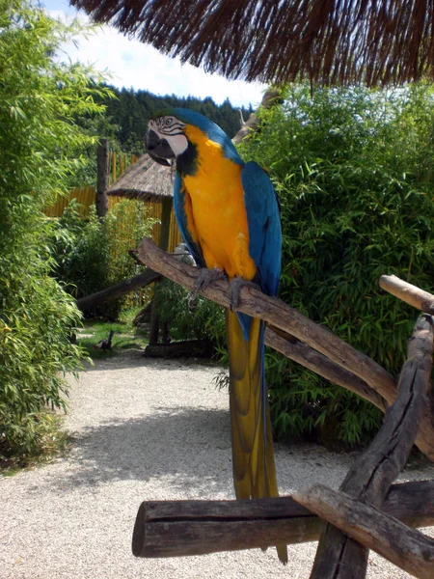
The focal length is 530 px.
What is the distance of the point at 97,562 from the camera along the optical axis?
198cm

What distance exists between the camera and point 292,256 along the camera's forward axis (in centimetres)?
300

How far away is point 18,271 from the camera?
9.51ft

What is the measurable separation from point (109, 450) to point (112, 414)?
2.20 feet

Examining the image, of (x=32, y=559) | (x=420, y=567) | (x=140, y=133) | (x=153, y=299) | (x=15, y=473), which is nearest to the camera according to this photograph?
(x=420, y=567)

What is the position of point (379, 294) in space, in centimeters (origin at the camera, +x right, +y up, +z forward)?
(87, -3, 284)

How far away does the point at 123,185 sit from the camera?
599 cm

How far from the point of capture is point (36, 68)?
2.78 meters

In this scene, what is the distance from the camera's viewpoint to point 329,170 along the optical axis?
2939 mm

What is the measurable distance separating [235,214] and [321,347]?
40cm

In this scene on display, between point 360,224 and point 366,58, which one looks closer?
point 366,58

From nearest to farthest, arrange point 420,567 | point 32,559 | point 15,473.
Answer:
1. point 420,567
2. point 32,559
3. point 15,473

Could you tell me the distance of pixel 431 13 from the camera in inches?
52.3

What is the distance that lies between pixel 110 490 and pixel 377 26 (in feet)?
7.31

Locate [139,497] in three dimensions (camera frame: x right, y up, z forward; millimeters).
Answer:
(-364, -975, 2486)

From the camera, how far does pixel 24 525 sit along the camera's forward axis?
7.30ft

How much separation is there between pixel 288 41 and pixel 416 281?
1828 millimetres

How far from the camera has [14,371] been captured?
9.25 feet

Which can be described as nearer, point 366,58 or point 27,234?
point 366,58

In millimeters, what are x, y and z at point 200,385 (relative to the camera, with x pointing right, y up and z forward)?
(-148, -843, 4656)

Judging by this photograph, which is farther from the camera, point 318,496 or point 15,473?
point 15,473

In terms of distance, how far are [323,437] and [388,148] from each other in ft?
5.68

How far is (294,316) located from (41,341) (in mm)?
2173
